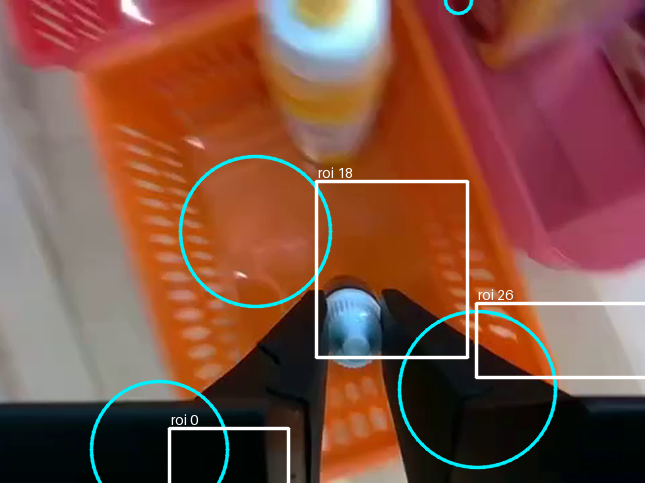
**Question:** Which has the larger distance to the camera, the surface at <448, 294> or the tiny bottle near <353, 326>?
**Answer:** The surface at <448, 294>

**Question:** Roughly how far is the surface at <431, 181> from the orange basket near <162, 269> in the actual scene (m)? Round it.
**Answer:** Roughly 0.10 m

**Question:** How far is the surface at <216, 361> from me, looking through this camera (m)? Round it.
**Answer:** Roughly 0.16 m

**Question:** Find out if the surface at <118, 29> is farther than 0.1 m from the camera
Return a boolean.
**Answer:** True

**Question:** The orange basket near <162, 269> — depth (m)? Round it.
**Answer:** Roughly 0.15 m

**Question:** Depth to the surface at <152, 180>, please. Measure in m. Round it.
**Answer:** Roughly 0.16 m

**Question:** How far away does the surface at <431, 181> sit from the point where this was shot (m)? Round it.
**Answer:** Roughly 0.16 m

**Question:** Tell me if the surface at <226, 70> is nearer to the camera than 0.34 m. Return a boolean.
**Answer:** True

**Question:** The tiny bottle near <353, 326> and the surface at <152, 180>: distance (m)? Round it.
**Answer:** Roughly 0.10 m

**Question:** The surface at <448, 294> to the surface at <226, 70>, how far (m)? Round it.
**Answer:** Roughly 0.13 m

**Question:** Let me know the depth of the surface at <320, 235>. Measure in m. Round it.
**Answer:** Roughly 0.19 m

